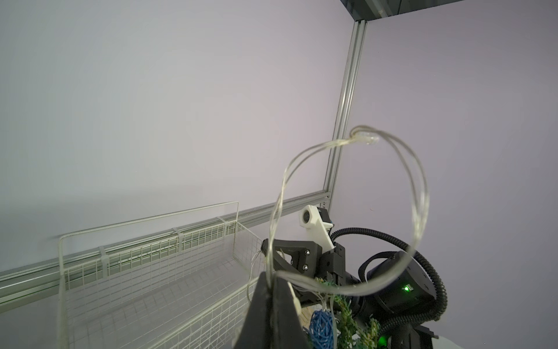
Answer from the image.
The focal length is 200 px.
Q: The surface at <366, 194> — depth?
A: 67.1 cm.
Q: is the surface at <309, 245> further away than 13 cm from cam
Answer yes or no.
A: Yes.
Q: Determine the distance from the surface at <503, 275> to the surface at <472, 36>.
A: 54.5 cm.
